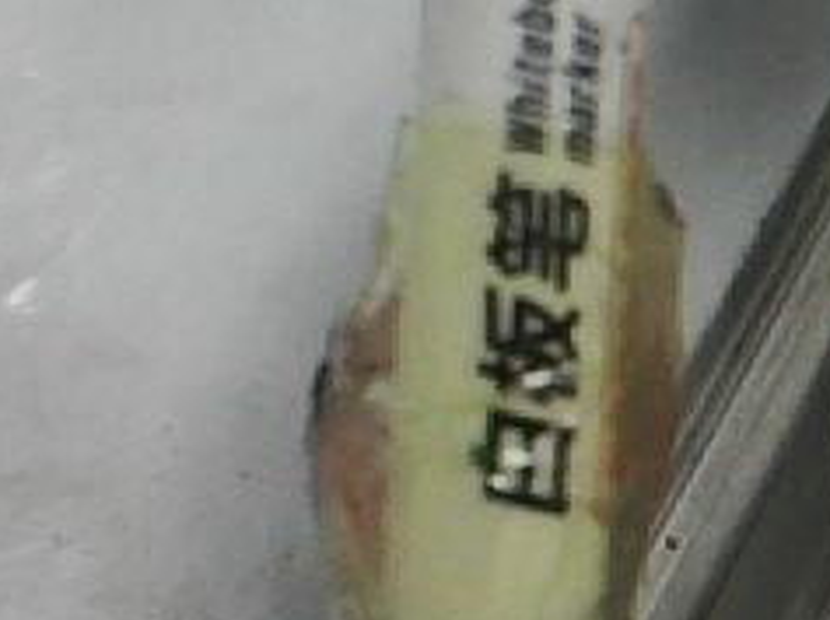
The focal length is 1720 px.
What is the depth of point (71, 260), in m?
0.19
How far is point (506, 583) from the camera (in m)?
0.11
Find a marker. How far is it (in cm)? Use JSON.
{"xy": [499, 373], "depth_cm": 11.2}
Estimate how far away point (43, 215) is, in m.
0.19
